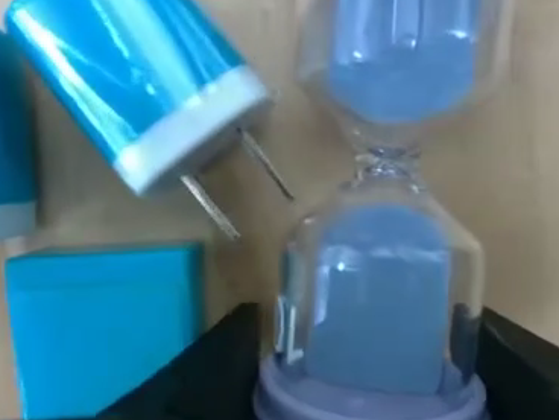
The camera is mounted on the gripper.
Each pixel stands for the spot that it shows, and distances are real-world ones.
1. Can you estimate how far point (101, 19) is from point (69, 90)? No need to be exact.
1 cm
2. In this image, which is closer: point (558, 58) or point (164, 387)?
[a] point (164, 387)
[b] point (558, 58)
a
3. Tell me the distance between point (164, 387) and point (558, 58).
[a] 3 cm
[b] 10 cm
[c] 6 cm
[d] 19 cm
b
4. how far between point (236, 365) and point (114, 133)
[a] 2 cm
[b] 4 cm
b
5. What's the range from the camera to point (236, 365)?
[a] 13 cm
[b] 23 cm
[c] 8 cm
c
6. Find the depth of point (213, 107).
[a] 11 cm
[b] 7 cm
b
7. Along the viewing direction, how far away is point (101, 19)?
[a] 7 cm
[b] 4 cm
a
